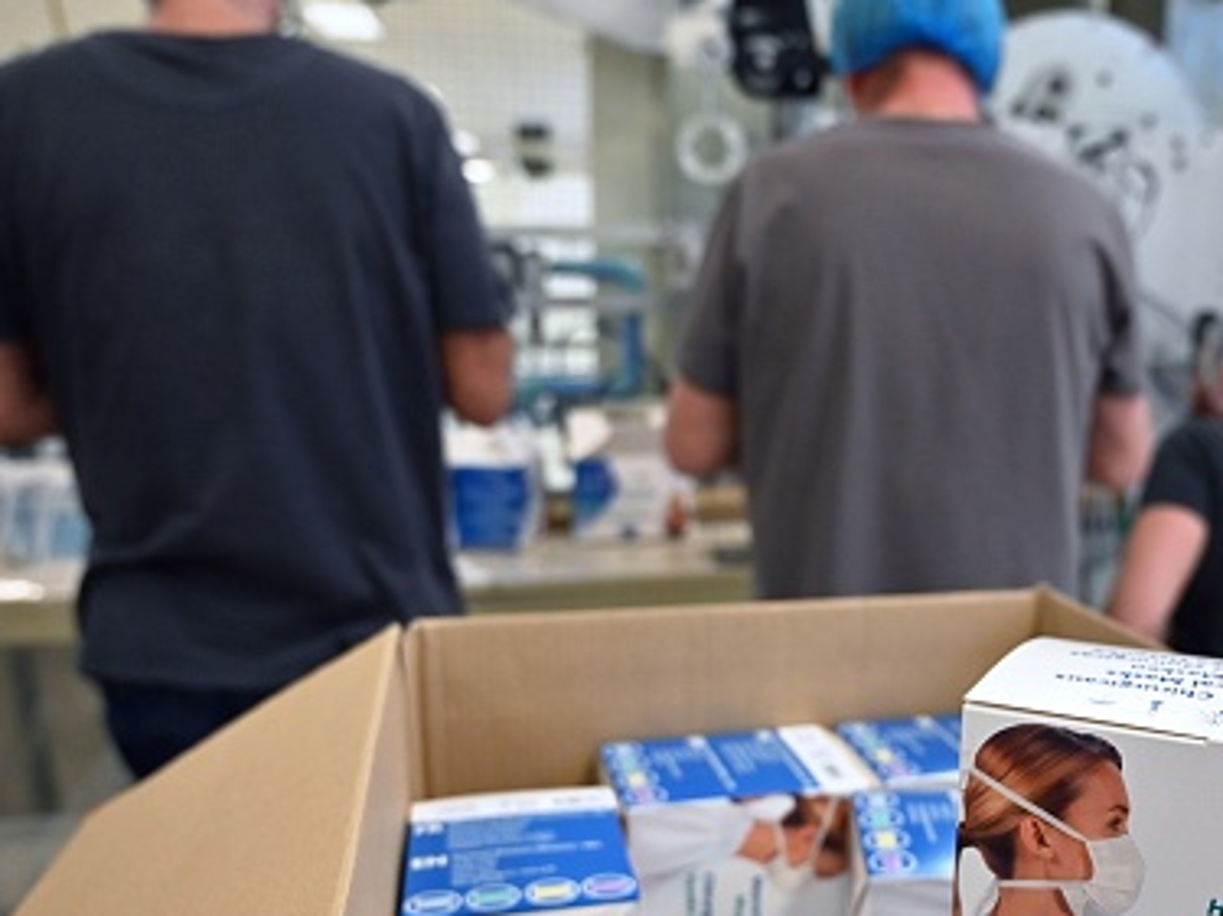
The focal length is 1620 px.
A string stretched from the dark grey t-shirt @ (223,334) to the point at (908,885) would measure 3.2 feet.
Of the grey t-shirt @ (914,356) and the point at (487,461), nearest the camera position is the grey t-shirt @ (914,356).
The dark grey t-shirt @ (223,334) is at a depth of 5.4 feet.
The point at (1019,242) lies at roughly 5.9 feet from the camera.
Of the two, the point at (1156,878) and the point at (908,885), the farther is the point at (908,885).
